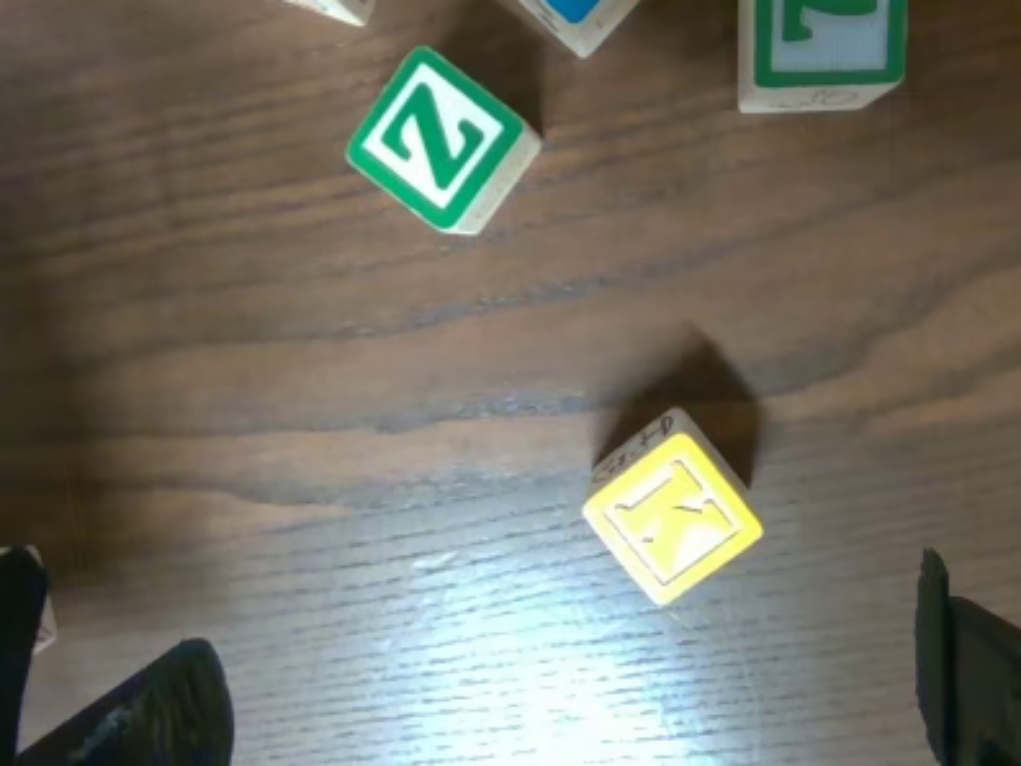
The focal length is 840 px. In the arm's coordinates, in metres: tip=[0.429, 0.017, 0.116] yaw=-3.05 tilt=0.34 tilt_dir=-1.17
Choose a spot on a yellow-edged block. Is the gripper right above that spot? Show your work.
Yellow-edged block: at (669, 515)
Where the gripper would land: (595, 498)
Offset right in the picture ≈ 0.017 m
Offset up in the picture ≈ -0.004 m
Picture right, in the arm's axes = (cos(yaw), sin(yaw)) = (cos(-3.05), sin(-3.05)) = (-0.996, -0.091)
Picture up, in the arm's axes = (-sin(yaw), cos(yaw)) = (0.091, -0.996)
Move = offset right × picture right + offset up × picture up = 0.017 × (-0.996, -0.091) + (-0.004) × (0.091, -0.996) = (-0.017, 0.002) m
Goal = tip + move = (0.429, 0.017) + (-0.017, 0.002) = (0.412, 0.019) m
Distance to move = √((-0.017)² + 0.002²) = 0.017 m
Lined up (within 0.02 m)? 0.017 < 0.02, so yes
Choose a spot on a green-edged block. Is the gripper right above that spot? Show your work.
Green-edged block: at (446, 147)
Where the gripper would land: (595, 498)
Offset right in the picture ≈ -0.033 m
Offset up in the picture ≈ 0.076 m
Picture right, in the arm's axes = (cos(yaw), sin(yaw)) = (cos(-3.05), sin(-3.05)) = (-0.996, -0.091)
Picture up, in the arm's axes = (-sin(yaw), cos(yaw)) = (0.091, -0.996)
Move = offset right × picture right + offset up × picture up = -0.033 × (-0.996, -0.091) + 0.076 × (0.091, -0.996) = (0.040, -0.073) m
Goal = tip + move = (0.429, 0.017) + (0.040, -0.073) = (0.469, -0.056) m
Distance to move = √(0.040² + (-0.073)²) = 0.083 m
Lined up (within 0.02 m)? 0.083 ≥ 0.02, so no
